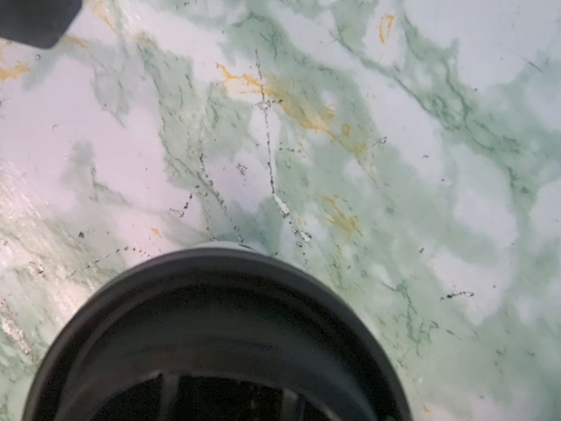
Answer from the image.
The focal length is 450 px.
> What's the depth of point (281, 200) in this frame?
Its depth is about 206mm.
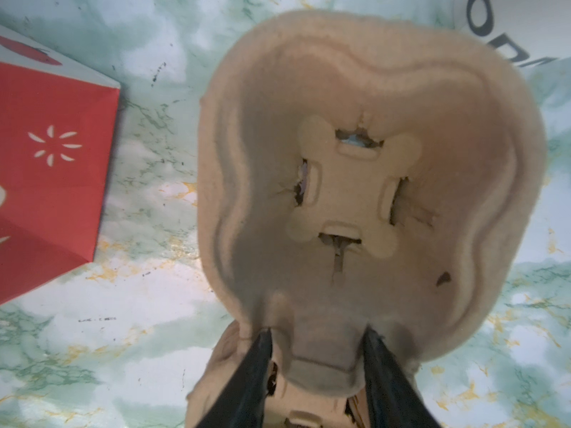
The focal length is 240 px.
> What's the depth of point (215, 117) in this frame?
Its depth is about 75mm.
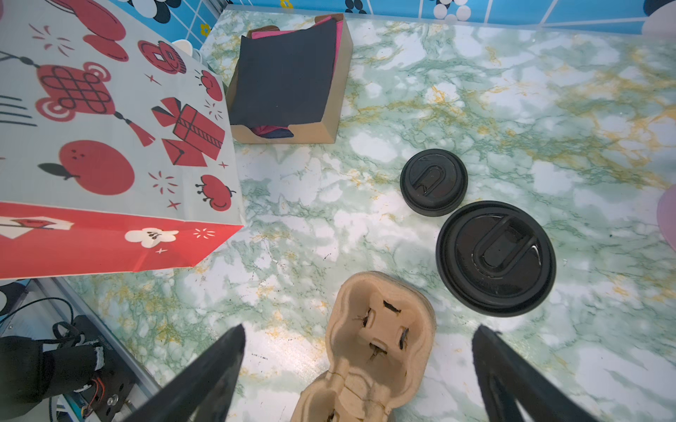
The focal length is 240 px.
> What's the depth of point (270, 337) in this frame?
Its depth is about 336mm.
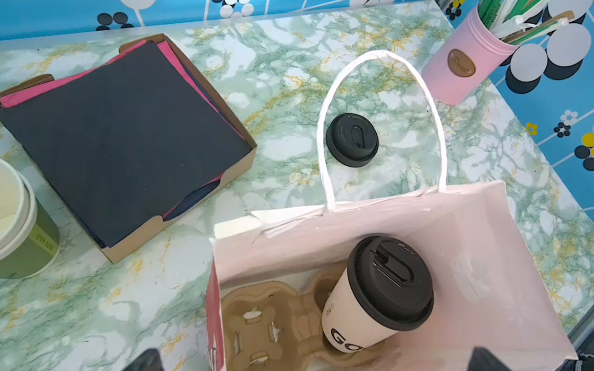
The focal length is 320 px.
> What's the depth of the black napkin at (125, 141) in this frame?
Its depth is about 386mm.
